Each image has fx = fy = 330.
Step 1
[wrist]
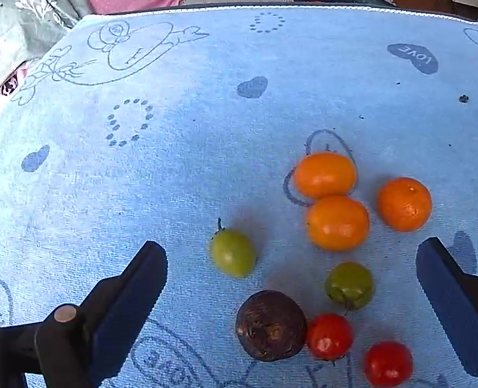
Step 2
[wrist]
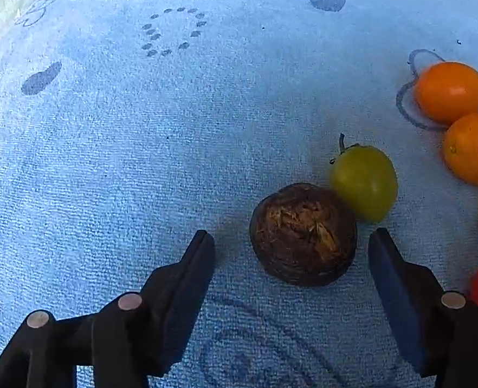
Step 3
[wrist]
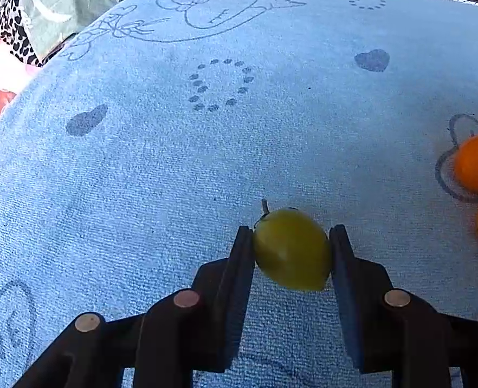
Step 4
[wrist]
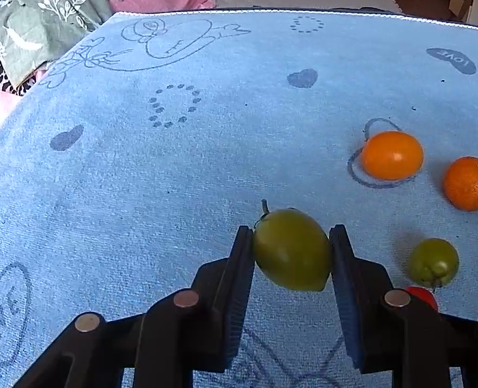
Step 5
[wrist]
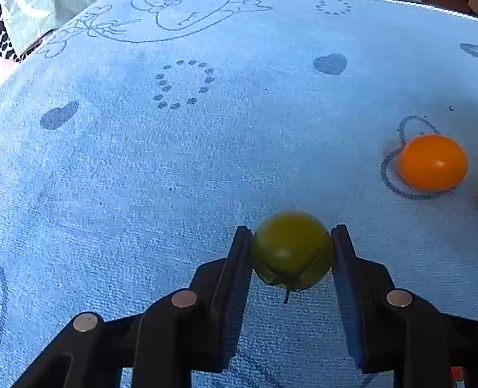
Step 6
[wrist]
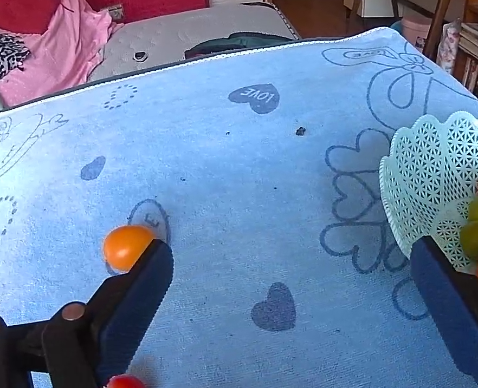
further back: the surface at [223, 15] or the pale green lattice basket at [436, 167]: surface at [223, 15]
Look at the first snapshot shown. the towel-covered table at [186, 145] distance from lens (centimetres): 28.6
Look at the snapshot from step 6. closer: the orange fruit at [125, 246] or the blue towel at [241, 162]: orange fruit
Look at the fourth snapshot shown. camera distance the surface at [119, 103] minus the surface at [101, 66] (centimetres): -5.4
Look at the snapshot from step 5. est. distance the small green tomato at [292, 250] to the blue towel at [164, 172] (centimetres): 11.2
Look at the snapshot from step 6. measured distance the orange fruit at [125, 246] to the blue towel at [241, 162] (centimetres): 14.3
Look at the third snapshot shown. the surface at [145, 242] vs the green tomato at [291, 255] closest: green tomato at [291, 255]
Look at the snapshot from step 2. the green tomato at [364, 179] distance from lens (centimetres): 12.3
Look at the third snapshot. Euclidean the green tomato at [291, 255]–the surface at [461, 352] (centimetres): 6.2
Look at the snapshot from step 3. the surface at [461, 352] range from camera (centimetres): 6.2
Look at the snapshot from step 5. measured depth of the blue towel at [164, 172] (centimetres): 19.9
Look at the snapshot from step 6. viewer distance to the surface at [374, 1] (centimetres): 228.0
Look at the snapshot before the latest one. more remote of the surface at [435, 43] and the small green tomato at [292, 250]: surface at [435, 43]
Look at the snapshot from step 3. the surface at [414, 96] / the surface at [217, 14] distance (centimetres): 22.1
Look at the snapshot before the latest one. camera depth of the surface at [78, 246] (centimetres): 16.8
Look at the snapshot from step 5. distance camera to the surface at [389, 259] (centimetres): 16.0
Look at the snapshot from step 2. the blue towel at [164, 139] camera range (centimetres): 16.6
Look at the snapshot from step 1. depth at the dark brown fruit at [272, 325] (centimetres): 17.3
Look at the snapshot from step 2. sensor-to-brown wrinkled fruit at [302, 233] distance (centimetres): 11.3
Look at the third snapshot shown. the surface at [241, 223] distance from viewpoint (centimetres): 16.7
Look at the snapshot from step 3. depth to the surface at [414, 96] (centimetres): 21.5
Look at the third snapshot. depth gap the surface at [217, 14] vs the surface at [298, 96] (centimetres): 9.3
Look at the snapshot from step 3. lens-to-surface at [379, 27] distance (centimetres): 28.7
